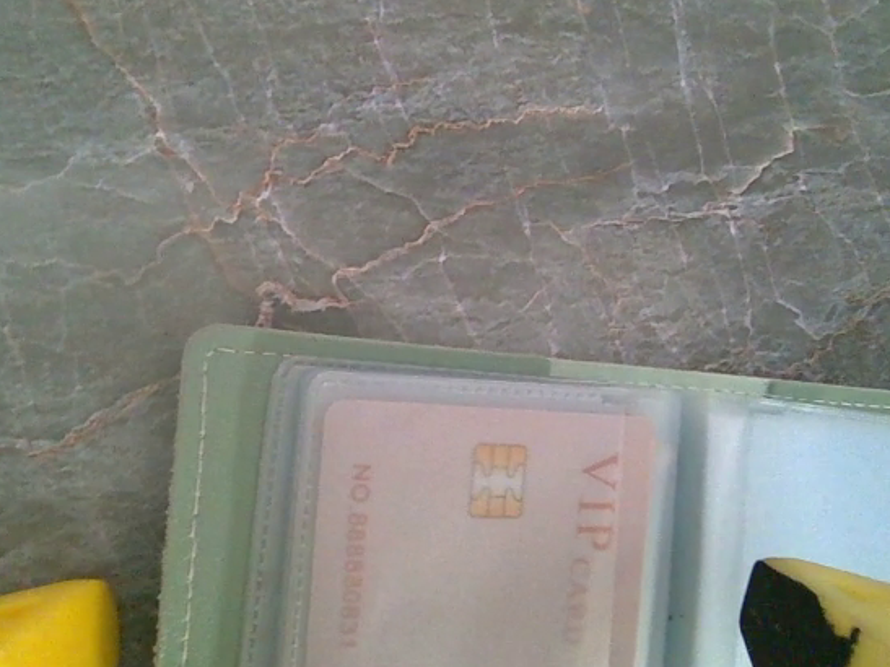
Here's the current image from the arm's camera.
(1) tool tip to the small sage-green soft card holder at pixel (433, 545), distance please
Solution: 0.3 in
